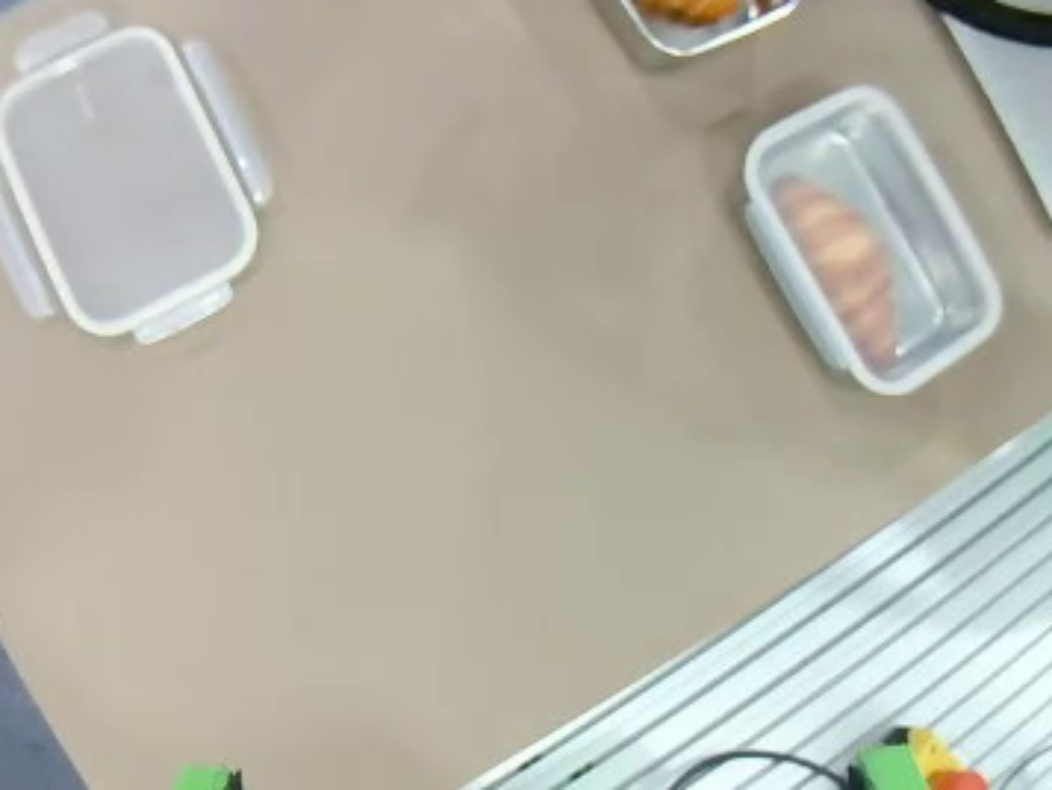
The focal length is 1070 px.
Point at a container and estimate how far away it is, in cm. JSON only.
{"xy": [917, 293], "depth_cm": 72.8}
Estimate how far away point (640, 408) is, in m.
0.690
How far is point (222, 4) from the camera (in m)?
0.634
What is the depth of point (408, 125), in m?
0.659
